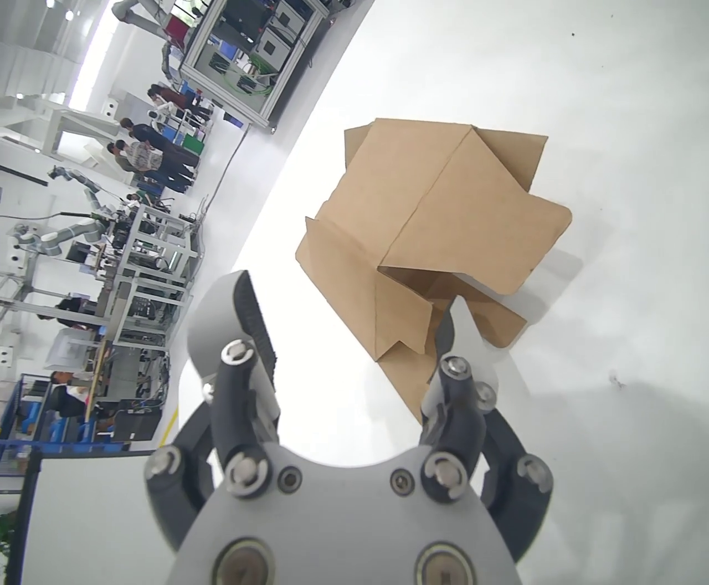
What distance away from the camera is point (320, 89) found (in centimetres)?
204.5

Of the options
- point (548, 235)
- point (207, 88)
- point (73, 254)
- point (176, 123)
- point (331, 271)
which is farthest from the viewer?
point (176, 123)

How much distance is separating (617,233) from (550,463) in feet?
0.347

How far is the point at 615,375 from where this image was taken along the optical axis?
3.90 inches

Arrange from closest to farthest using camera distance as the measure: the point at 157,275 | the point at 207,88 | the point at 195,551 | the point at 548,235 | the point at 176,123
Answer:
1. the point at 195,551
2. the point at 548,235
3. the point at 207,88
4. the point at 157,275
5. the point at 176,123

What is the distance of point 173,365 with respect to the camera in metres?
3.169

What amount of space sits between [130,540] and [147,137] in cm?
609.6

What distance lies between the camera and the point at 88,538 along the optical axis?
0.418 metres

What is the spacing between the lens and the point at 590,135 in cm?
12.7

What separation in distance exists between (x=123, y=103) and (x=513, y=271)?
291.49 inches

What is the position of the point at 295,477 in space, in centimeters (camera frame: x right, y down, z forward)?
(-1.2, 4.3, 6.1)

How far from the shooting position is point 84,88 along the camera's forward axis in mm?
4466

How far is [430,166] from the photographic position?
124mm

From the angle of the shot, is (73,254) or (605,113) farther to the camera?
(73,254)

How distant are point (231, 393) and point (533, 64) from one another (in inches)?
10.01

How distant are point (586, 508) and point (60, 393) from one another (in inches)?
183.82

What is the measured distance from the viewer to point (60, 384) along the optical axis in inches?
115.44

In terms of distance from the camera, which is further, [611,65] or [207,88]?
[207,88]

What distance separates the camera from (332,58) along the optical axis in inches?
80.36

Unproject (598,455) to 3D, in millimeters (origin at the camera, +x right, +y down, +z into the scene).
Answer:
(100, 63, 96)

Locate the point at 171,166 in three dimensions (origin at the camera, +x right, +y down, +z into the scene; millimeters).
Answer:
(-3370, -2499, 4954)

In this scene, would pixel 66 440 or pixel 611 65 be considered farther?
pixel 66 440

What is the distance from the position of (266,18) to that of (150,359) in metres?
4.582
